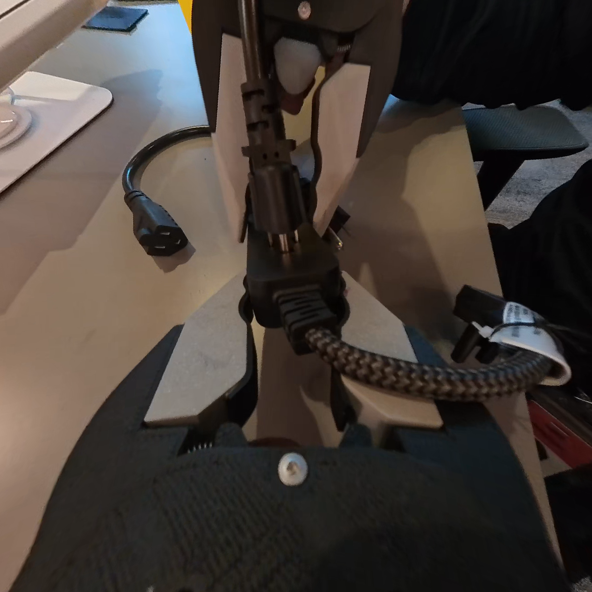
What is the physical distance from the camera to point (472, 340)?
0.450ft

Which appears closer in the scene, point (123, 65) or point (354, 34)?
point (354, 34)

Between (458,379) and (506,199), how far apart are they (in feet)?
5.199

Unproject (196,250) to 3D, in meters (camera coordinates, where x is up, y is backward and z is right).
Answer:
(0.037, -0.202, -0.081)

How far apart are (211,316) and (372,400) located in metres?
0.065

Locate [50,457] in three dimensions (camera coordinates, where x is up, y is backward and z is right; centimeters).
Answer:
(-9.2, -14.2, -14.1)

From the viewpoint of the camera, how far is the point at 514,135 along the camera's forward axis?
1.098 ft

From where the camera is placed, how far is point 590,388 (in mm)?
200

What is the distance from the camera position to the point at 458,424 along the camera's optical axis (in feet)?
0.202

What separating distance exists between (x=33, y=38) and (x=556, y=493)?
23.83 inches

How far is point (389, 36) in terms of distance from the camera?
119 mm

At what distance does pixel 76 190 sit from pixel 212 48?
20.4 cm

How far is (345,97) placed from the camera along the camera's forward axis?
130 mm

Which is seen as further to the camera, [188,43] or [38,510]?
[188,43]

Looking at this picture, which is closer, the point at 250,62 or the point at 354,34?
the point at 250,62

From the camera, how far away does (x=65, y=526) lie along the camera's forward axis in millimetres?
45

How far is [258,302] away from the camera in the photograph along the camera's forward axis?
0.097 m

